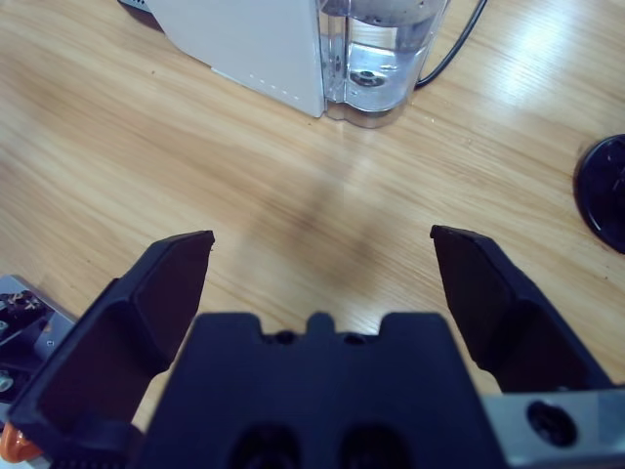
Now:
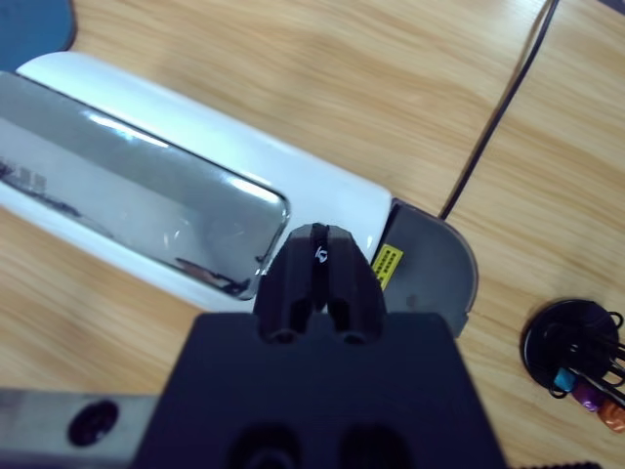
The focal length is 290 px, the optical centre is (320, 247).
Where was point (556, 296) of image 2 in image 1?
[605, 134]
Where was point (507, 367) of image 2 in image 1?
[562, 223]
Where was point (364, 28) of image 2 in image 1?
out of view
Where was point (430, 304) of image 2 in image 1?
out of view
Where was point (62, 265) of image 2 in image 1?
[17, 95]
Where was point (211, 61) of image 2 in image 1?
out of view
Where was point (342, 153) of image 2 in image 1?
out of view
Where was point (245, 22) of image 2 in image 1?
out of view
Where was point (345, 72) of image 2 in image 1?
out of view
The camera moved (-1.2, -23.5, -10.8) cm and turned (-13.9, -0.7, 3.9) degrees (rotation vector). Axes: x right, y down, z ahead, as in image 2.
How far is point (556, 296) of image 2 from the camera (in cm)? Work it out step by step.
In image 1: (605, 134)
Lens distortion: too large to triangulate
Estimated depth ≈ 32.7 cm
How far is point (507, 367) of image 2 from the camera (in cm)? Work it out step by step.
In image 1: (562, 223)
Lens distortion: small
With the camera's turn undone = (562, 223) rotated by (13.9, 0.7, -3.9) degrees = (578, 130)
Disparity in y = 130 − 367 = -237 px
Pixels from centre = 130 − 247 = -117 px
Depth = (focal length × move down − pixels from centre × move ahead) / disparity = (290 × (-23.5) − (-117) × (-10.8)) / (-237) = (-6815 − 1263.6) / (-237) = -8078.6 / (-237) = 34.1 cm
